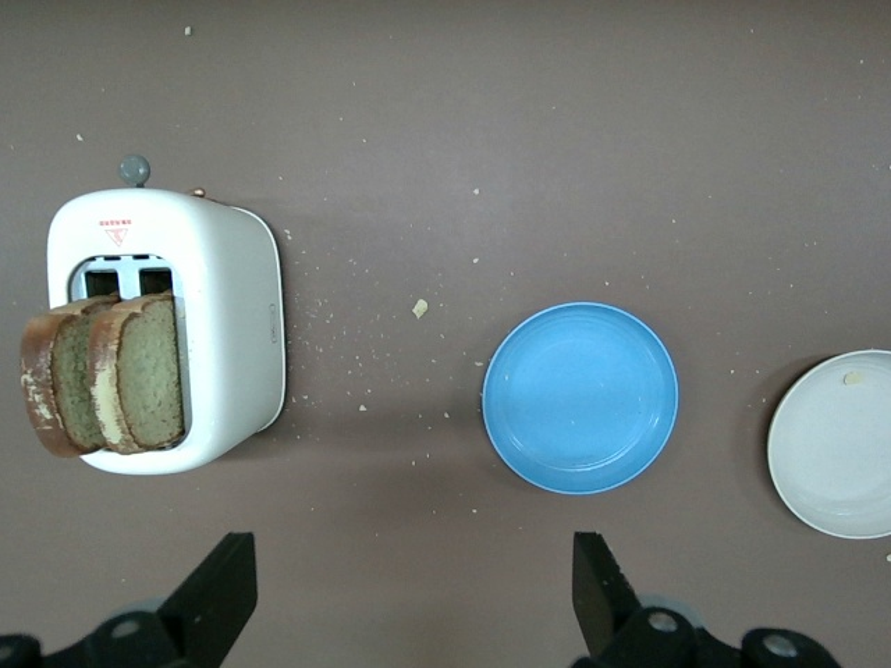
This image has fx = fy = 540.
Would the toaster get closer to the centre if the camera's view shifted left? yes
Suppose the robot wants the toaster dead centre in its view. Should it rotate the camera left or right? left
